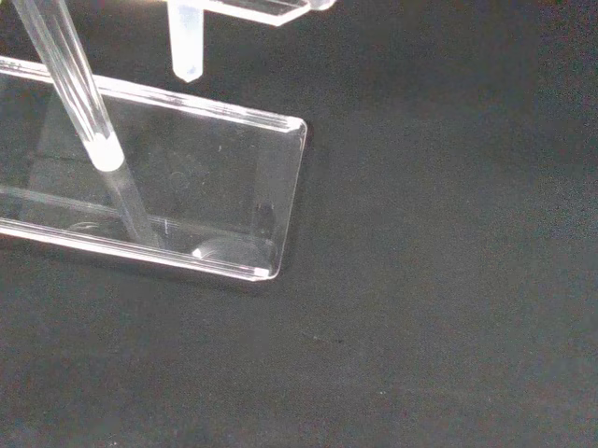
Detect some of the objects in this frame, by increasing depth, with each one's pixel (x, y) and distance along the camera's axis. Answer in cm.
1. clear glass tube: [49, 24]; 20.1 cm
2. clear plastic box: [215, 181]; 30.7 cm

